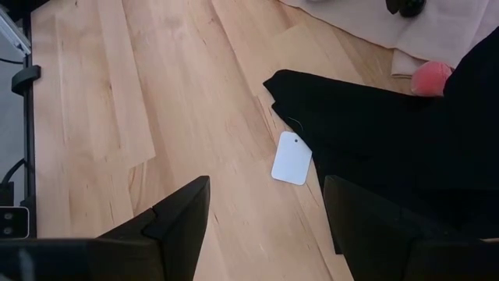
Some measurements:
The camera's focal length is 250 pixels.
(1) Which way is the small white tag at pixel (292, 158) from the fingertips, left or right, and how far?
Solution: It's 3.6 cm to the right.
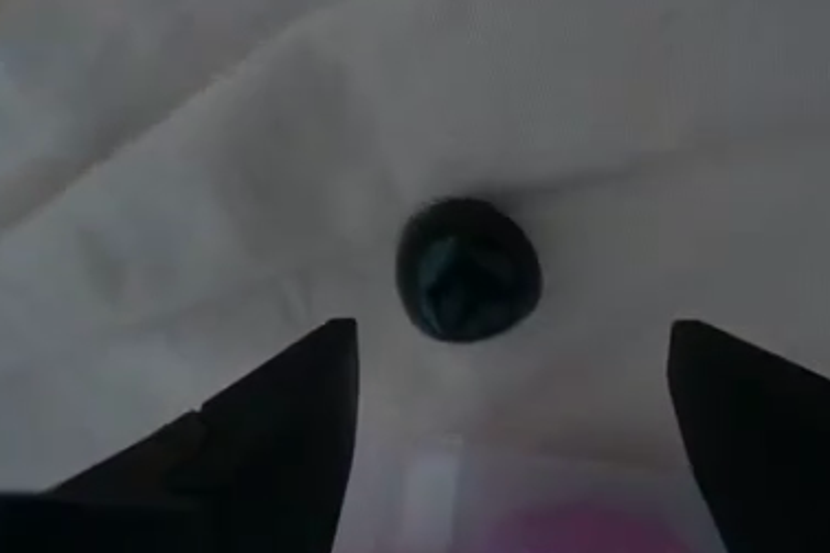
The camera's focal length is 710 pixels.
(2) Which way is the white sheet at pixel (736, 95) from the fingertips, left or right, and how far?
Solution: It's 3.5 cm to the right.
